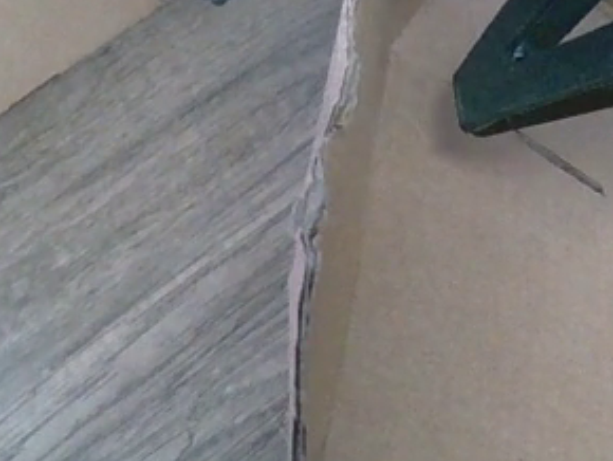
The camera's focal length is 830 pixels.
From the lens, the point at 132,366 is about 269mm away.
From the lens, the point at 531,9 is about 149mm away.
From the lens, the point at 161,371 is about 264mm away.
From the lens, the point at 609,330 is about 191mm away.
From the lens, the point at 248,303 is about 265mm away.
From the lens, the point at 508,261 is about 183mm away.
